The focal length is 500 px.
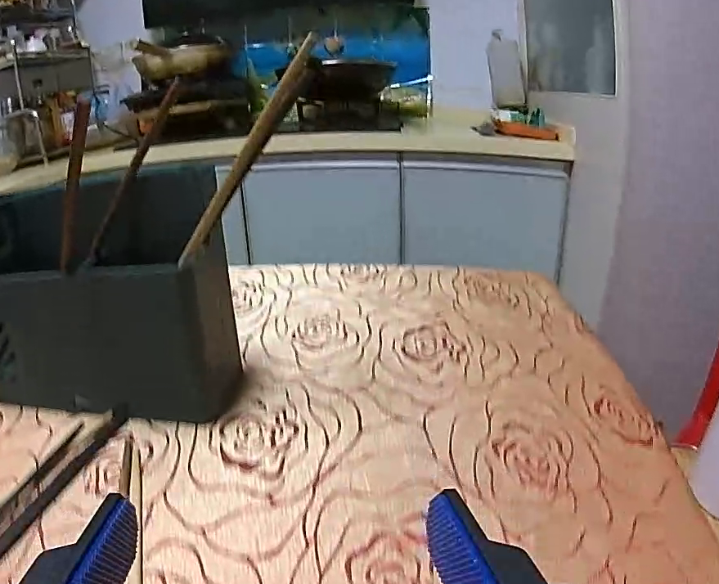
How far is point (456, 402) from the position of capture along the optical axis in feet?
1.130

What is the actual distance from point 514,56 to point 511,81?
0.280ft

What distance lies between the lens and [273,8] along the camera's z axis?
4.470 ft

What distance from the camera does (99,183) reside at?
0.974 ft

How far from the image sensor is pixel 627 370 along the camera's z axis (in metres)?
0.923

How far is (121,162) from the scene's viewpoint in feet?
3.755

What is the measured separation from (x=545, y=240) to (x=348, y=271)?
2.375 ft

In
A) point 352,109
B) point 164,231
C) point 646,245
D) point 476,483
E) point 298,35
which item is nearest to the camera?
point 476,483

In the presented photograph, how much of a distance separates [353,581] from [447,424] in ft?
0.448

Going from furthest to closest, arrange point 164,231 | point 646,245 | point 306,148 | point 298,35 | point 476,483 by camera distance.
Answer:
point 298,35 → point 306,148 → point 646,245 → point 164,231 → point 476,483

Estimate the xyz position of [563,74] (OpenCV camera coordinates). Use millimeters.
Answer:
(521, -555, 1111)

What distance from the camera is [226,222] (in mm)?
1184

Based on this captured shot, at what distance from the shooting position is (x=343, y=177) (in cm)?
112.0

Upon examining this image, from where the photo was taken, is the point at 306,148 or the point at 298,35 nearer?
the point at 306,148

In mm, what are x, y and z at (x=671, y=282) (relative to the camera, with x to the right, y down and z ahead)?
(606, -43, 843)

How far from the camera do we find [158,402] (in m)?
0.313

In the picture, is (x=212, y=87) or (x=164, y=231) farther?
(x=212, y=87)

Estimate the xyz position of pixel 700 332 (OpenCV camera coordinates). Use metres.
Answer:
(0.714, 0.048, 0.870)

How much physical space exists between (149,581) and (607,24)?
104.2 centimetres

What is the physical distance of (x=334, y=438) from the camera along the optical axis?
309 mm

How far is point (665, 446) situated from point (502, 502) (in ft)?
0.461

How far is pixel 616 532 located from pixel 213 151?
3.659ft

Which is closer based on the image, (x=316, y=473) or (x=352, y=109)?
(x=316, y=473)
